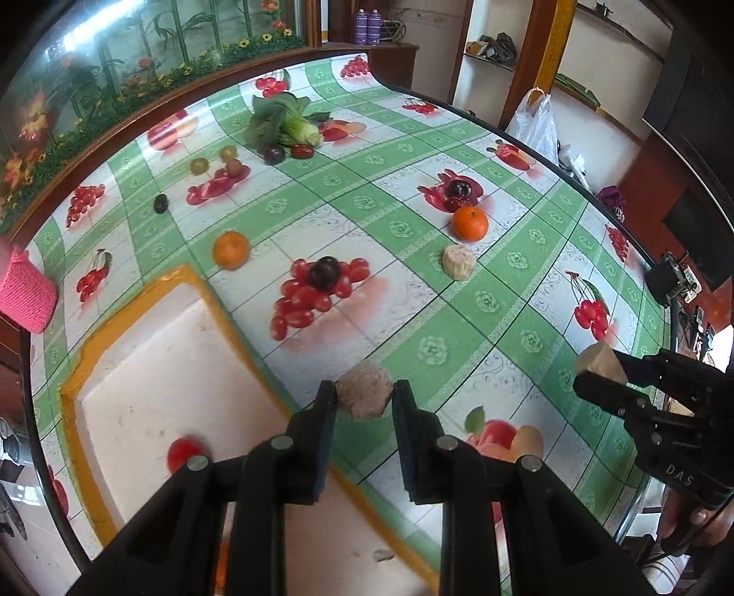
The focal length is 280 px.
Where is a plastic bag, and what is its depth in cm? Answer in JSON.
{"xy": [535, 119], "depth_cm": 71.8}
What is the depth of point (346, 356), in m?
0.194
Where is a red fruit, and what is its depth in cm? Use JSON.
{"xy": [182, 453], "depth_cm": 13.3}
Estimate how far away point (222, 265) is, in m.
0.211
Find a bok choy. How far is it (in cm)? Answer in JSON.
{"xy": [285, 122], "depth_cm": 28.7}
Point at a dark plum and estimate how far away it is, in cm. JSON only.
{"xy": [324, 273], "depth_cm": 20.0}
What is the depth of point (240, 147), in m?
0.325
